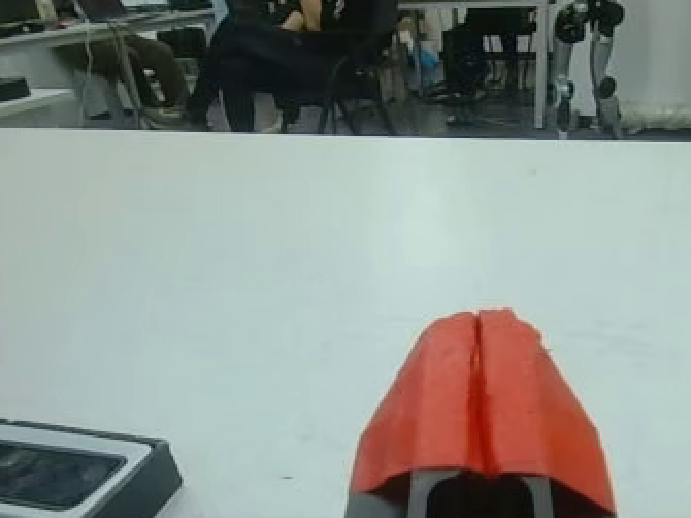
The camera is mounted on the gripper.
Prompt: How far is the spot at pixel (448, 176) from where the picture was taken?
(1) 208 cm (2) 91 cm (3) 138 cm (4) 60 cm
Response: (4) 60 cm

Prompt: Find the distance between the spot at pixel (48, 331) and the camera.
(1) 11 cm (2) 39 cm (3) 21 cm
Response: (2) 39 cm

Prompt: Depth to the spot at pixel (19, 320), please.
(1) 24 cm (2) 41 cm
Response: (2) 41 cm

